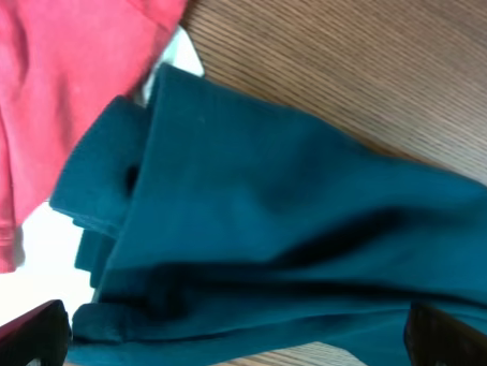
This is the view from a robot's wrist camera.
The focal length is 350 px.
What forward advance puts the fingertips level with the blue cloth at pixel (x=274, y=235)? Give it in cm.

7.8 cm

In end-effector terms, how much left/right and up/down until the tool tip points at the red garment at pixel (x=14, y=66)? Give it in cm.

Left 9.2 cm, up 5.7 cm

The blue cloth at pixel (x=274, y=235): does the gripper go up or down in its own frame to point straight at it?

Down

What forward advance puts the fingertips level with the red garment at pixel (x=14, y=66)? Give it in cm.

7.9 cm

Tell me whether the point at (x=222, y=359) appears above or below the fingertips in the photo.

Below

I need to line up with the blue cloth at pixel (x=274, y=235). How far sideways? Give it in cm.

Right 1.8 cm

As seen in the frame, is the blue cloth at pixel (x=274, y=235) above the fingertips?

Yes

